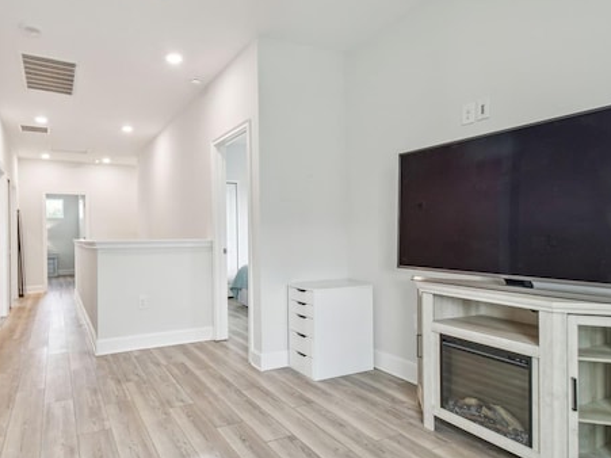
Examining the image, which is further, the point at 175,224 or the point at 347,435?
the point at 175,224

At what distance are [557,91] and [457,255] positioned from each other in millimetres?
956

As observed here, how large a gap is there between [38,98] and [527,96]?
480cm

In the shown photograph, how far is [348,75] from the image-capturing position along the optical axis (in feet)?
11.7

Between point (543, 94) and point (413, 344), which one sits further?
point (413, 344)

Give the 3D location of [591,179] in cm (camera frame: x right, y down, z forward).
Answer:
(118, -20, 179)

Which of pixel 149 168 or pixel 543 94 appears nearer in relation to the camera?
pixel 543 94

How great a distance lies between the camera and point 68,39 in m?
3.13

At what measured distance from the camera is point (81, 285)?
5148 mm

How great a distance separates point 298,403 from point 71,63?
3535 millimetres

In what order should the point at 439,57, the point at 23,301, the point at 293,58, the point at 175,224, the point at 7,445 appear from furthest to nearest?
the point at 23,301 → the point at 175,224 → the point at 293,58 → the point at 439,57 → the point at 7,445

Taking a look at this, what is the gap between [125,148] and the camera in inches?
276

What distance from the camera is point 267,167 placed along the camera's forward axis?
10.5 feet

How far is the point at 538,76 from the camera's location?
7.46 ft

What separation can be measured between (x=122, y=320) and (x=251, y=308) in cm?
131

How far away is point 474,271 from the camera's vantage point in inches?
86.7

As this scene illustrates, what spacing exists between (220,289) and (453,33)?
2880 millimetres

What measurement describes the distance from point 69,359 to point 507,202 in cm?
357

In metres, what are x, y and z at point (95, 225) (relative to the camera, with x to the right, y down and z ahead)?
(-4.52, -0.07, 8.12)

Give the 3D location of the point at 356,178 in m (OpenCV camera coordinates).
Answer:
(0.42, -0.42, 3.44)

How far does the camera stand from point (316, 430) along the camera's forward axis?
216 centimetres

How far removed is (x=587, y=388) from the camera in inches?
71.2

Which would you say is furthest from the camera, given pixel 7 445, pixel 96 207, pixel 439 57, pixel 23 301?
pixel 96 207
